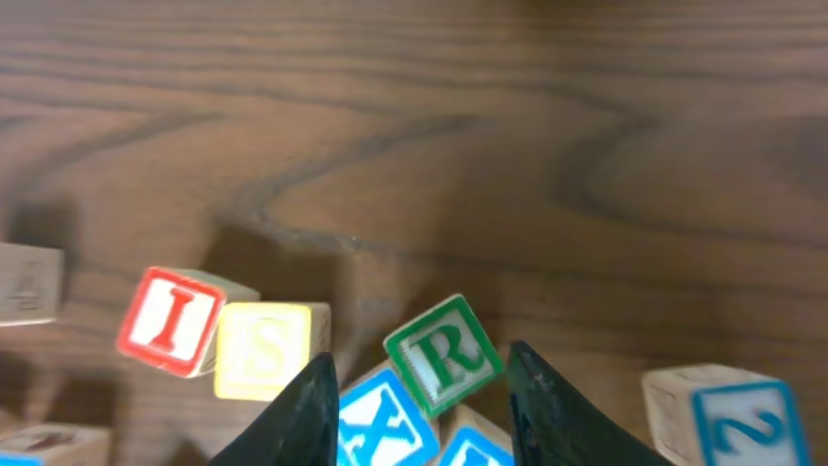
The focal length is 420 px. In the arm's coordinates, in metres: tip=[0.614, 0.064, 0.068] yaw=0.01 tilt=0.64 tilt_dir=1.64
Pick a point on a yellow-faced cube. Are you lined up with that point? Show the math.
Yellow-faced cube: pixel (274, 334)
Spot straight below the gripper: (414, 366)
Gap right in the image: about -0.046 m
Gap up in the image: about 0.009 m
Image right, in the arm's axes = (cos(yaw), sin(yaw)) = (cos(0.01), sin(0.01)) = (1.000, 0.010)
Image up, in the arm's axes = (-sin(yaw), cos(yaw)) = (-0.010, 1.000)
Move = gap right * image right + gap up * image up = -0.046 * (1.000, 0.010) + 0.009 * (-0.010, 1.000) = (-0.046, 0.009) m
Goal = tip + move = (0.614, 0.064) + (-0.046, 0.009) = (0.568, 0.073) m
Distance to move = sqrt((-0.046)^2 + 0.009^2) = 0.047 m
Lined up (within 0.02 m)? 0.047 >= 0.02, so no
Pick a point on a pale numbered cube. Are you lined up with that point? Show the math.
Pale numbered cube: pixel (722, 414)
Spot straight below the gripper: (414, 366)
Gap right in the image: about 0.095 m
Gap up in the image: about -0.013 m
Image right, in the arm's axes = (cos(yaw), sin(yaw)) = (cos(0.01), sin(0.01)) = (1.000, 0.010)
Image up, in the arm's axes = (-sin(yaw), cos(yaw)) = (-0.010, 1.000)
Move = gap right * image right + gap up * image up = 0.095 * (1.000, 0.010) + (-0.013) * (-0.010, 1.000) = (0.095, -0.012) m
Goal = tip + move = (0.614, 0.064) + (0.095, -0.012) = (0.709, 0.052) m
Distance to move = sqrt(0.095^2 + (-0.012)^2) = 0.096 m
Lined up (within 0.02 m)? 0.096 >= 0.02, so no
